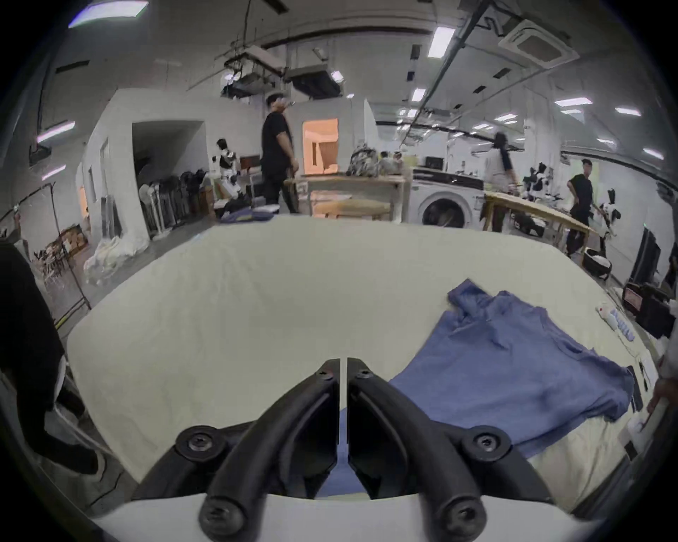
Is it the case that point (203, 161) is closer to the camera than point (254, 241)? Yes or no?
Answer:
no
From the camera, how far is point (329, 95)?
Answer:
Close to 4.489 metres.
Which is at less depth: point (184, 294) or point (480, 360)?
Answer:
Point (480, 360) is closest.
